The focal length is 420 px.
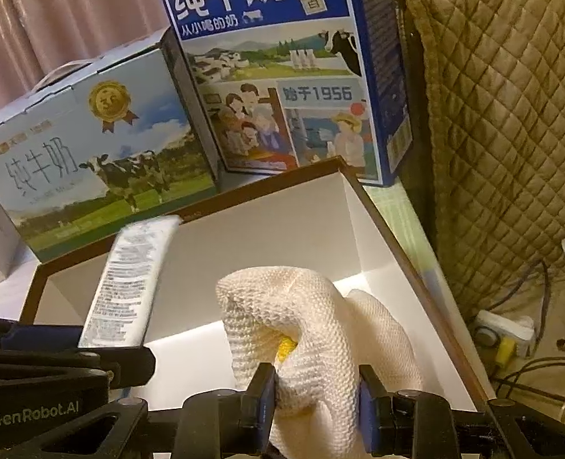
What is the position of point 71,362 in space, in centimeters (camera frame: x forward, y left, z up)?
(13.5, 7.7, -4.5)

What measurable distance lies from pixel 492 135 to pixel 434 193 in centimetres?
11.1

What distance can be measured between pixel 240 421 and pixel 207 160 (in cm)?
41.5

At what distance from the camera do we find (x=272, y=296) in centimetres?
14.4

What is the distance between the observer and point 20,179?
0.445 metres

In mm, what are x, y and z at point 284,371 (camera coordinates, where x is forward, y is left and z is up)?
(128, 0, -44)

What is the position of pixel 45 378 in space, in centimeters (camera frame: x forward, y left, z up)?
(10.9, 7.2, -4.2)

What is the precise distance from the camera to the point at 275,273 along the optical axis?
0.150 m

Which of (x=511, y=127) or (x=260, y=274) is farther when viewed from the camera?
(x=511, y=127)

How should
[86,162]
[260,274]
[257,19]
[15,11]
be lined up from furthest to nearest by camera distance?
[15,11] > [86,162] > [257,19] > [260,274]

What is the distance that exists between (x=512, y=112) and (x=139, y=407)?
0.537 metres

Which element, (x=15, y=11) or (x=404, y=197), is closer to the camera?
(x=404, y=197)

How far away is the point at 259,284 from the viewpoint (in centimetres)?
14.9

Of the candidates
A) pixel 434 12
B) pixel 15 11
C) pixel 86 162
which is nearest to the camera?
pixel 434 12

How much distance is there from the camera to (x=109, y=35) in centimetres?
119.9

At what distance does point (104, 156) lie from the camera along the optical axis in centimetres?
45.1

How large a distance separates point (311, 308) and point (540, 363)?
0.574 metres

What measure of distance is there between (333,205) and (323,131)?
150 mm

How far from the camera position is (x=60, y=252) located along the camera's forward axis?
0.517m

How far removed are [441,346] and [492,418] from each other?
4.07 inches

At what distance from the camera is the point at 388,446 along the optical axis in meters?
0.089

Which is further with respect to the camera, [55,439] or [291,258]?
[291,258]

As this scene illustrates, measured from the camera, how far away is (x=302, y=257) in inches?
13.26
